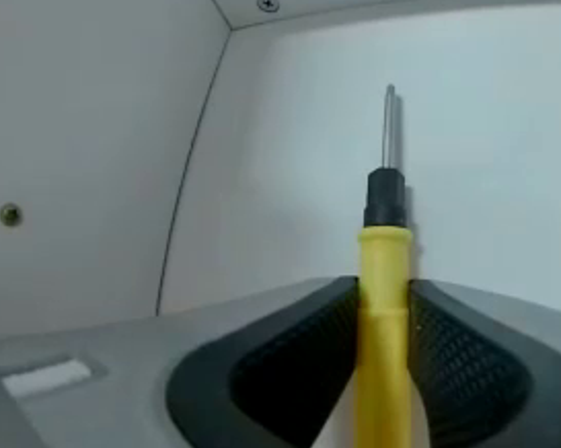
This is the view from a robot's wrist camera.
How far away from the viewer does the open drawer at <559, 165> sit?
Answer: approximately 0.090m
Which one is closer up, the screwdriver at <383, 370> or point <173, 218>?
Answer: the screwdriver at <383, 370>
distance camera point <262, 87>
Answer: approximately 0.168m
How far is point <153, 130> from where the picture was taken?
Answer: approximately 0.157m
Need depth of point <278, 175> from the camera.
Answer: approximately 0.148m
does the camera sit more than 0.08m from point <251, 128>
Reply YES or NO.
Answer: YES
